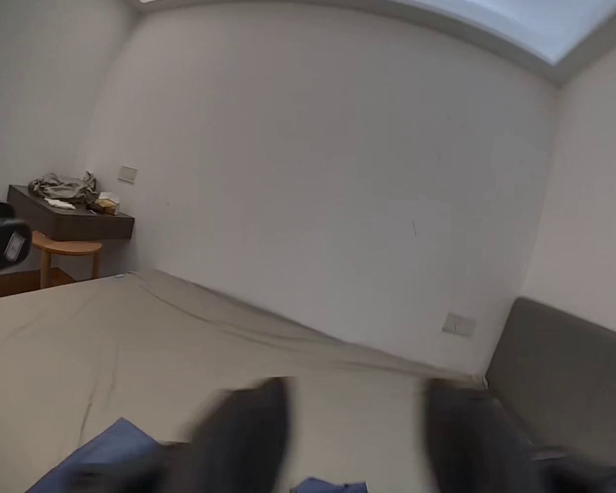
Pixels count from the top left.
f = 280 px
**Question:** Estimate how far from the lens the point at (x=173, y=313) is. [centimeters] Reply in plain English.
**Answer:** The point at (x=173, y=313) lies at roughly 110.2 cm from the camera.

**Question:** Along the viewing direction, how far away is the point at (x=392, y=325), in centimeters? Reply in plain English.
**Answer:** The camera is separated from the point at (x=392, y=325) by 133.5 cm.

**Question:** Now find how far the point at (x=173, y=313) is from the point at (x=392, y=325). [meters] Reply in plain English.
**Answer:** The 3D distance between the point at (x=392, y=325) and the point at (x=173, y=313) comes to 1.038 m.

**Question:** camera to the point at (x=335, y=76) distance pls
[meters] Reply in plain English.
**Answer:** In camera coordinates, the point at (x=335, y=76) has a depth of 1.361 m.

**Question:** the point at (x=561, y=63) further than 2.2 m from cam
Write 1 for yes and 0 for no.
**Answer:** 0

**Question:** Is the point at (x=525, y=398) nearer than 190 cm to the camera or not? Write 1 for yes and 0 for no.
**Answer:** 1

